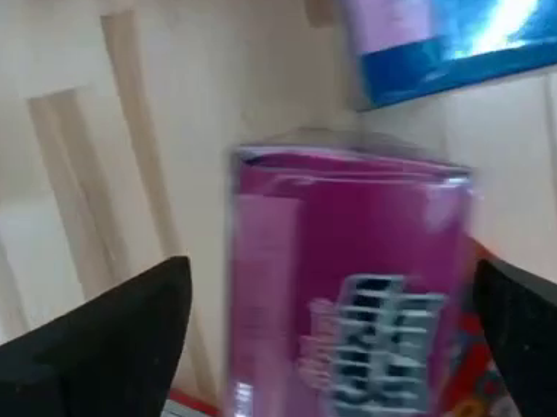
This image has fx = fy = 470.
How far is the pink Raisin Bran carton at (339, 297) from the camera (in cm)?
8.3
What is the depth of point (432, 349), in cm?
8.3
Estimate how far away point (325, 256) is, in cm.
8.1
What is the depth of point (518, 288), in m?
0.089
